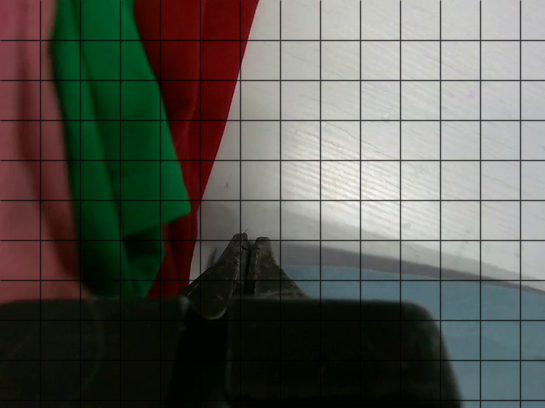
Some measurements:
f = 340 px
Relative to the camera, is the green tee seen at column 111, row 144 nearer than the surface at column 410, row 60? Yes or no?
yes
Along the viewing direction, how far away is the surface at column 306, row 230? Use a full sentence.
The distance from the camera to the surface at column 306, row 230 is 19.1 cm.
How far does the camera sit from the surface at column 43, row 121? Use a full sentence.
Seen from the camera, the surface at column 43, row 121 lies at a depth of 9.4 cm.
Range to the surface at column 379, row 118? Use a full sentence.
The surface at column 379, row 118 has a depth from the camera of 18.4 cm.
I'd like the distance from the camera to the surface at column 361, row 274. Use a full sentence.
In this image, the depth of the surface at column 361, row 274 is roughly 19.2 cm.
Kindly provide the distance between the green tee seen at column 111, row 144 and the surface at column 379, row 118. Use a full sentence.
The estimated distance from the surface at column 379, row 118 to the green tee seen at column 111, row 144 is 13.8 cm.
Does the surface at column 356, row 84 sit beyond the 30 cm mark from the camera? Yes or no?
no
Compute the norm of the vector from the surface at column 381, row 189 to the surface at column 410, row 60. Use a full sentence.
As the crow flies, the surface at column 381, row 189 to the surface at column 410, row 60 is 7.1 cm.
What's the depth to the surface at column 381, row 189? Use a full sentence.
The camera is separated from the surface at column 381, row 189 by 18.9 cm.
